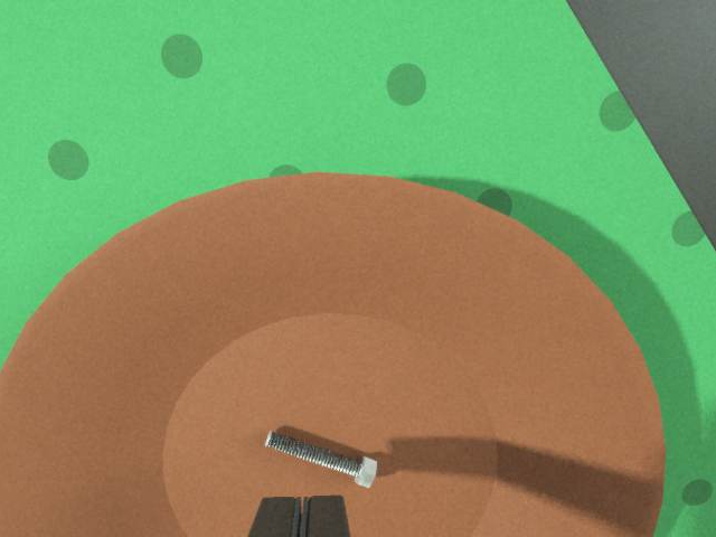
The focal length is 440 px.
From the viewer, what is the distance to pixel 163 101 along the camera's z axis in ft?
0.377

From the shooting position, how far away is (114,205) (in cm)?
12.0

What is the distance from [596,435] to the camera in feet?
0.417

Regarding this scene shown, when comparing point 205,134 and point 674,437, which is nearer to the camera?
point 205,134

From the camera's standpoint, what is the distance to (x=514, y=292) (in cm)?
11.5

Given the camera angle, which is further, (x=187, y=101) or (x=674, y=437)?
(x=674, y=437)

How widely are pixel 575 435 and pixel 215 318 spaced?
0.110 metres

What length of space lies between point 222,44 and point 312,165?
3.8cm

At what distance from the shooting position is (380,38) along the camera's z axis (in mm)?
114

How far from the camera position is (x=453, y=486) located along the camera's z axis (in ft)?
0.469

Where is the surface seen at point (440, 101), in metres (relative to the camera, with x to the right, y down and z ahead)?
(0.022, -0.045, 0.119)

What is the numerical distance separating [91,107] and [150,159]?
1.9 centimetres

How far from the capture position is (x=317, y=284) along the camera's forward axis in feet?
0.394

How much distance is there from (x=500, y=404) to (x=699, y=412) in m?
0.069

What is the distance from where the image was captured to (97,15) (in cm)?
10.9

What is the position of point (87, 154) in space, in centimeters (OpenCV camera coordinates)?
(-7.3, -3.1, 11.7)

